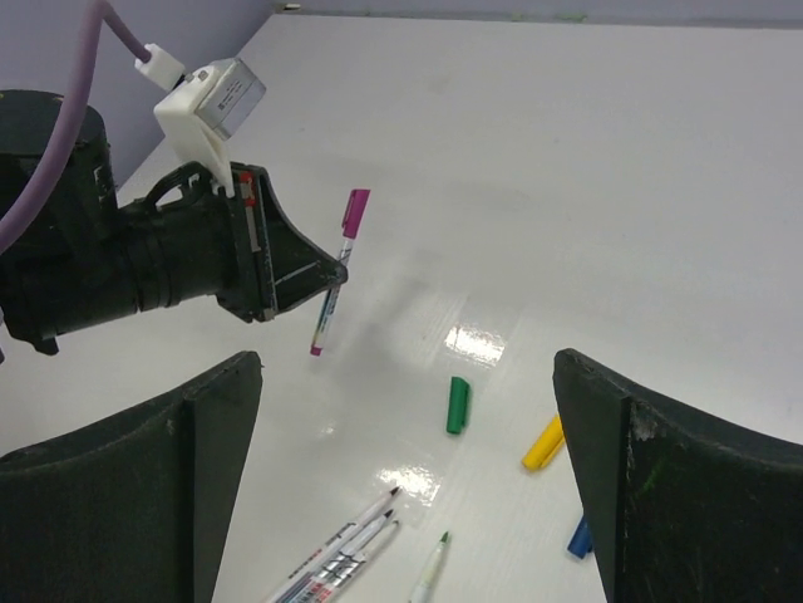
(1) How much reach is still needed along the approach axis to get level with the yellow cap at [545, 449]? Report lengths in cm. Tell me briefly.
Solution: Estimated 5.2 cm.
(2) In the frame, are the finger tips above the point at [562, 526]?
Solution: Yes.
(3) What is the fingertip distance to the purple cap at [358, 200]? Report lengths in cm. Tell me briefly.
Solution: About 26.8 cm.
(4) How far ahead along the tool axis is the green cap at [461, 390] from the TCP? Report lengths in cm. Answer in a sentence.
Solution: I'd say 10.1 cm.
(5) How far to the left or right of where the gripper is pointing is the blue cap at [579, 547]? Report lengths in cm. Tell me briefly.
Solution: About 10.4 cm right.
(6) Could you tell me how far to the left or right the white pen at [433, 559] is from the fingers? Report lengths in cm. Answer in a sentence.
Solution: My estimate is 1.7 cm right.
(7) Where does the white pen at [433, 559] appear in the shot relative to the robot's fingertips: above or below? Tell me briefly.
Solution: In the shot, the white pen at [433, 559] is below the robot's fingertips.
